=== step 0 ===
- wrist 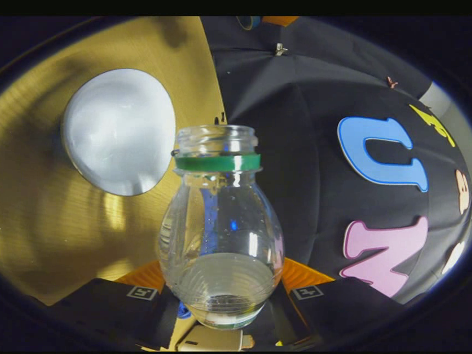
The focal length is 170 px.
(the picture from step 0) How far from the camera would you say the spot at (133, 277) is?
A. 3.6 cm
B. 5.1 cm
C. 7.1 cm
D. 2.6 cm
C. 7.1 cm
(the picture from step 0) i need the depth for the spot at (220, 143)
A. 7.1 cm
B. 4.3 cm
A. 7.1 cm
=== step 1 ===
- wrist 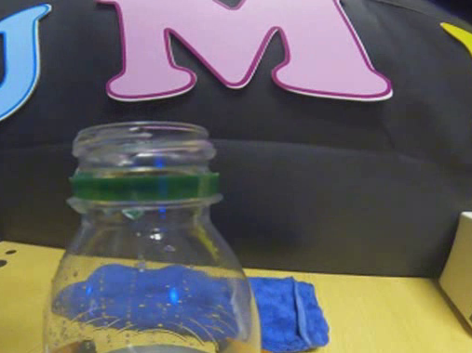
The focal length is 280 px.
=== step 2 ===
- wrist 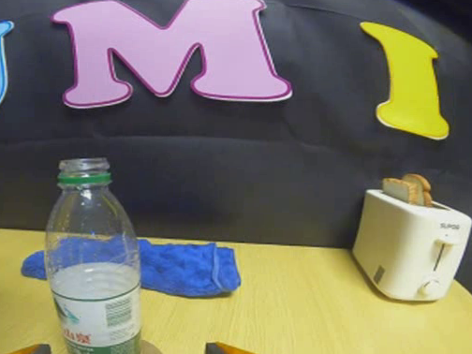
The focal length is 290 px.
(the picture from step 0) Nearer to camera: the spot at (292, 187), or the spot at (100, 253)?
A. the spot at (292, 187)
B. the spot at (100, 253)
B. the spot at (100, 253)
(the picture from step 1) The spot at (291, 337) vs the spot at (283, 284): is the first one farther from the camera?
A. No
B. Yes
A. No
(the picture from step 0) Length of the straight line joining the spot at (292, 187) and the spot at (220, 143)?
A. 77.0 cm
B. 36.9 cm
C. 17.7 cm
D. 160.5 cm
B. 36.9 cm
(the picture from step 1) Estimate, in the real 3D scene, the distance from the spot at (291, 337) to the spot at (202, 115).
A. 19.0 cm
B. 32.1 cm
B. 32.1 cm
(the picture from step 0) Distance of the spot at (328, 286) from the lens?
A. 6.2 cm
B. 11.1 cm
A. 6.2 cm
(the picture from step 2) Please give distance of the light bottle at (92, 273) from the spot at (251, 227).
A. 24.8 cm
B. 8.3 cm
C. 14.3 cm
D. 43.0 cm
D. 43.0 cm
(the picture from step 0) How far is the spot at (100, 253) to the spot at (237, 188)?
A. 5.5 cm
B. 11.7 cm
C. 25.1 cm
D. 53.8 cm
B. 11.7 cm
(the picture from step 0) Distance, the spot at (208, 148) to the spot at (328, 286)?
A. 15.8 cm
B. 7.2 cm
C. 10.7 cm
C. 10.7 cm
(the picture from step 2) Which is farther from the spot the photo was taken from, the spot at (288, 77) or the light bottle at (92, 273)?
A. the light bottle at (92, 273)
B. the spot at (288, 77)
B. the spot at (288, 77)
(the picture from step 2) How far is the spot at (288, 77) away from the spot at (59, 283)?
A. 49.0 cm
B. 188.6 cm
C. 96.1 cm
A. 49.0 cm
